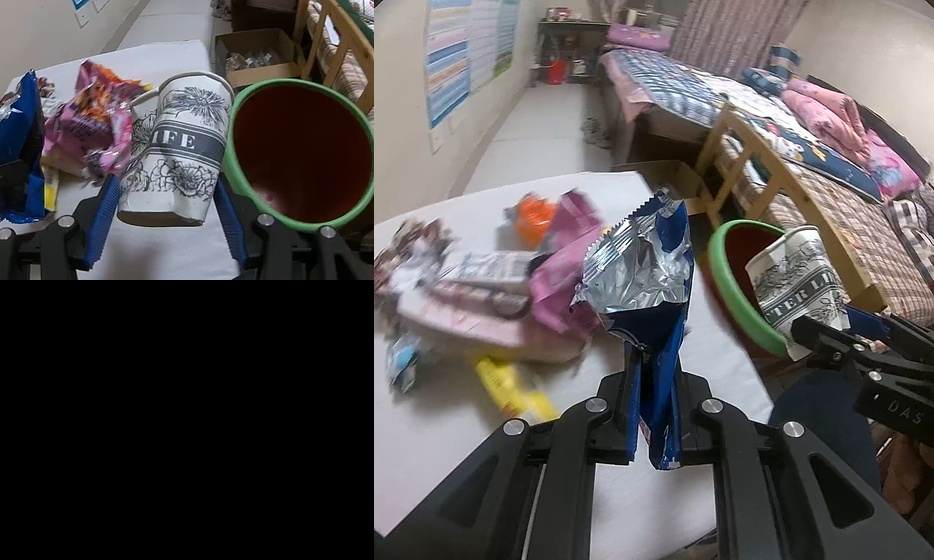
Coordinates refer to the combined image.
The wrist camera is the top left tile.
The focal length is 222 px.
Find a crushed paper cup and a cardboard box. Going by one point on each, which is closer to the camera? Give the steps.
Crushed paper cup: pixel (179, 156), depth ≈ 10.4 cm
Cardboard box: pixel (257, 56), depth ≈ 84.2 cm
Compare the depths: 10.4 < 84.2
Closer to the camera: crushed paper cup
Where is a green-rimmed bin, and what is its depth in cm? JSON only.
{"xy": [303, 156], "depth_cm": 38.6}
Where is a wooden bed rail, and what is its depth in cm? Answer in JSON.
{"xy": [347, 48], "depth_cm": 35.2}
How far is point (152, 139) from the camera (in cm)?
11.4
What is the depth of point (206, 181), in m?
0.103
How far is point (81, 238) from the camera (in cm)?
7.1
